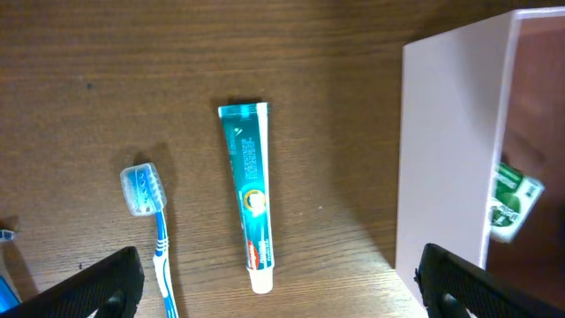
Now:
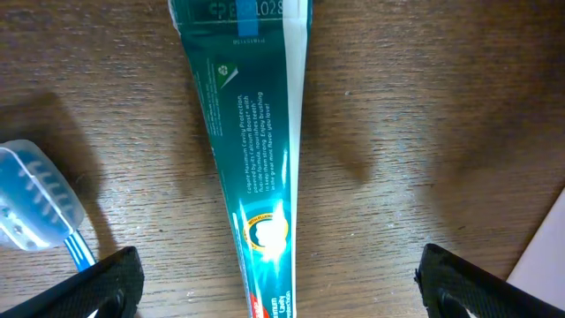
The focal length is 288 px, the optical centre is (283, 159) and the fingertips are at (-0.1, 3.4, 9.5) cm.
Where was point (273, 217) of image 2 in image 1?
[257, 192]
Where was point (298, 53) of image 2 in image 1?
[264, 123]
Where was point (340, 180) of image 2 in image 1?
[289, 180]
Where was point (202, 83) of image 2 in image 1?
[228, 134]
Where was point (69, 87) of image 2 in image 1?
[173, 140]
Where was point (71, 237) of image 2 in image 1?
[159, 213]
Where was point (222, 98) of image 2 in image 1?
[235, 140]
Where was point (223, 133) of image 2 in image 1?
[236, 153]
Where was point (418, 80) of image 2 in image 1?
[314, 132]
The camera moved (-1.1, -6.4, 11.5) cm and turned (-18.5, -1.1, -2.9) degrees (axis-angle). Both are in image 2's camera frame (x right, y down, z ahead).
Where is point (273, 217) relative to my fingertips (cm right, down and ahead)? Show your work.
In image 1: (257, 192)
Lens distortion: small
Without the rotation = (257, 192) rotated by (18.5, 1.1, 2.9) degrees = (263, 97)
Parallax in y = 97 - 217 = -120 px
Pixels from centre = 97 - 159 = -62 px
Depth = (focal length * move down - pixels from centre * move ahead) / parallax = (288 * (-6.4) - (-62) * 11.5) / (-120) = (-1843.2 - (-713)) / (-120) = -1130.2 / (-120) = 9.4 cm
Right of the camera = (x - centre x) * depth / focal length = (273 - 283) * 9.4 / 288 = -0.3 cm
Down from the camera = (y - centre y) * depth / focal length = (217 - 159) * 9.4 / 288 = 1.9 cm
Offset = (right, down, depth) - fingertips = (-0.3, 1.9, 9.4) - (-0.1, 3.4, 9.5) = (-0.2, -1.5, -0.1) cm
Between the fingers? maybe
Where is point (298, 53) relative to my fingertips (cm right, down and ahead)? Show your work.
In image 1: (264, 123)
Lens distortion: small
Without the rotation = (264, 123) rotated by (18.5, 1.1, 2.9) degrees = (273, 20)
Parallax in y = 20 - 53 = -33 px
Pixels from centre = 20 - 159 = -139 px
Depth = (focal length * move down - pixels from centre * move ahead) / parallax = (288 * (-6.4) - (-139) * 11.5) / (-33) = (-1843.2 - (-1598.5)) / (-33) = -244.7 / (-33) = 7.4 cm
Right of the camera = (x - centre x) * depth / focal length = (298 - 283) * 7.4 / 288 = 0.4 cm
Down from the camera = (y - centre y) * depth / focal length = (53 - 159) * 7.4 / 288 = -2.7 cm
Offset = (right, down, depth) - fingertips = (0.4, -2.7, 7.4) - (-0.1, 3.4, 9.5) = (0.5, -6.1, -2.1) cm
Between the fingers? no
